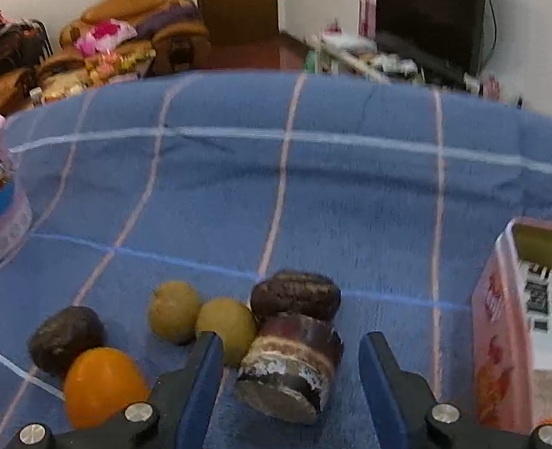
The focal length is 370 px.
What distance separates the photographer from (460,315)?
0.162 meters

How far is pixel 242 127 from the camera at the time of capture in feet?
0.747

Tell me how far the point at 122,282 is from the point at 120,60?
6.435ft

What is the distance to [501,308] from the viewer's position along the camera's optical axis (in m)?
0.124

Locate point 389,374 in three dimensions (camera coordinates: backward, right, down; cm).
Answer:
(-8.5, 2.9, 3.8)

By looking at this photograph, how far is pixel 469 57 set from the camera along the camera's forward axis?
119.8 cm

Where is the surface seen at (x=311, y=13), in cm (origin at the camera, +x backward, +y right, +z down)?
(-304.7, 31.5, -196.5)

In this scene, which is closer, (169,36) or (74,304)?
(74,304)

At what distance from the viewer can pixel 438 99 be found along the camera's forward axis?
210mm

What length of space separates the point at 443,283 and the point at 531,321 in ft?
0.170

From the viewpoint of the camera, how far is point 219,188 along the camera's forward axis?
0.226 meters

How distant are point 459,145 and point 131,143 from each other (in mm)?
218

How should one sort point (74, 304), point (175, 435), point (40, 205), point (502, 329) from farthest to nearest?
1. point (40, 205)
2. point (74, 304)
3. point (502, 329)
4. point (175, 435)

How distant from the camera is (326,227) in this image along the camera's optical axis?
0.667 ft

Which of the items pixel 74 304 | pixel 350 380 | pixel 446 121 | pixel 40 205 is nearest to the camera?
pixel 350 380

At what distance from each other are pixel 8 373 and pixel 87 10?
3965 mm

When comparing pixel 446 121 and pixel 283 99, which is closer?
pixel 446 121

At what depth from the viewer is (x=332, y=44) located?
1.848 meters

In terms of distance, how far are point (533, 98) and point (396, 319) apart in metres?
1.371

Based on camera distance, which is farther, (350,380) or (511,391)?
(350,380)

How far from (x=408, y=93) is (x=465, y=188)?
72 mm

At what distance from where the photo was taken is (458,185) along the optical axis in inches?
7.45

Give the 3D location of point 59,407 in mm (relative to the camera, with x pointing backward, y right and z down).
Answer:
(-130, -98, 79)
